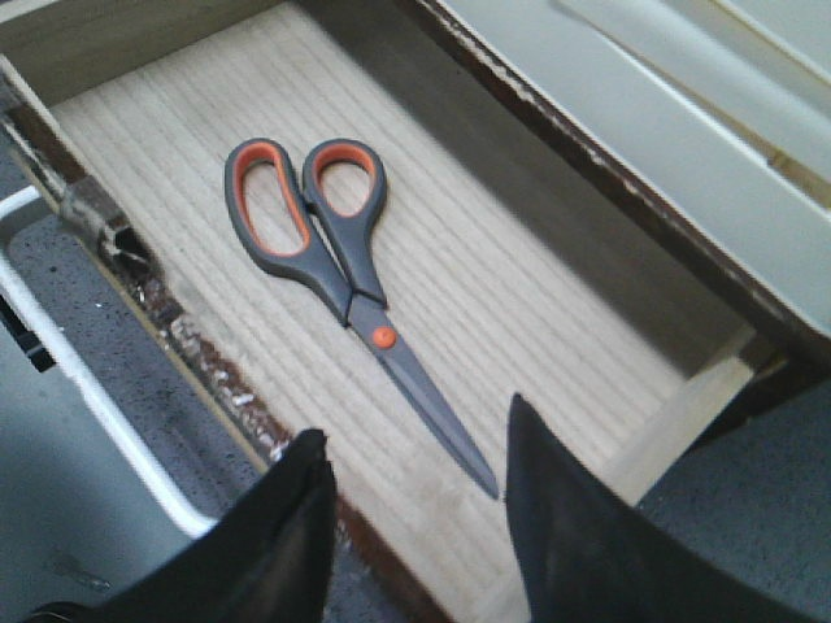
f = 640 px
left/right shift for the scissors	30mm to the left
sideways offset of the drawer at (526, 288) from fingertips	50mm to the right
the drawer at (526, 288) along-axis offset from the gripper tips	188mm
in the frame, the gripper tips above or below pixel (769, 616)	above
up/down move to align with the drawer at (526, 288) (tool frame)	32mm down
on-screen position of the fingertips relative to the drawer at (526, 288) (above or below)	below
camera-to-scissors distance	284mm
